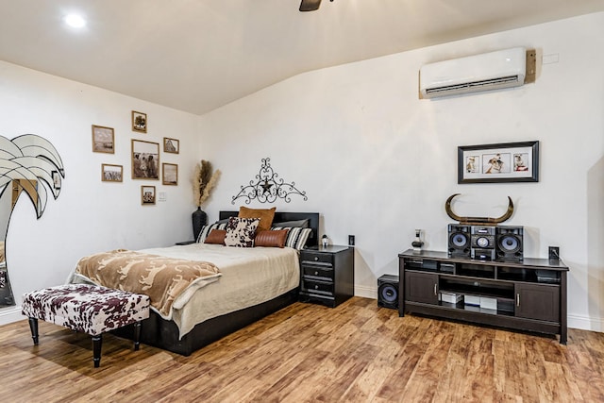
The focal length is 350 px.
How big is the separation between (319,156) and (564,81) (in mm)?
2663

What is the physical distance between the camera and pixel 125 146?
180 inches

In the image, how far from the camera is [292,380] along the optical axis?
7.75ft

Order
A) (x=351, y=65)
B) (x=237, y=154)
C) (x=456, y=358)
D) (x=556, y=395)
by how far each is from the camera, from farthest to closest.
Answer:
(x=237, y=154)
(x=351, y=65)
(x=456, y=358)
(x=556, y=395)

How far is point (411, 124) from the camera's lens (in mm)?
4059

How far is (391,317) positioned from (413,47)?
2.94 metres

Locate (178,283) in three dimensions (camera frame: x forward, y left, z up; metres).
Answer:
(2.75, 0.95, -0.64)

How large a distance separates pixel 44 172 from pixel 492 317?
4692 millimetres

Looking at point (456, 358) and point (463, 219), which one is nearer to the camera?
point (456, 358)

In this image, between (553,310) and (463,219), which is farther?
(463,219)

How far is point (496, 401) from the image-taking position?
2.09m

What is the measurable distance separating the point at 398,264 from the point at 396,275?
0.70 ft

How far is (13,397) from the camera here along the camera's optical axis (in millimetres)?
2154

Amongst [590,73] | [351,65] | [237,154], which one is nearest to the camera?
[590,73]

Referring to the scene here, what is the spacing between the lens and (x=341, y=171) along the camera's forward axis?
4.51 m

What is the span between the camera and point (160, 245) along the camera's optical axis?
5023 mm

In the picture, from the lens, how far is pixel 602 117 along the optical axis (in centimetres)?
324

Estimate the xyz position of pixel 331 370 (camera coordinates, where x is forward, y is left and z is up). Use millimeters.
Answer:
(2506, -210, -1193)

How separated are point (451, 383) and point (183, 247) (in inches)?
123

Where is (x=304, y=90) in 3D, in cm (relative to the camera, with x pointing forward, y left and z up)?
(477, -3, 150)

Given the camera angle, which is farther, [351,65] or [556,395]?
[351,65]

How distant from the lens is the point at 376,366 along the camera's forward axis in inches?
101

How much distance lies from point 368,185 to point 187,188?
2.83m
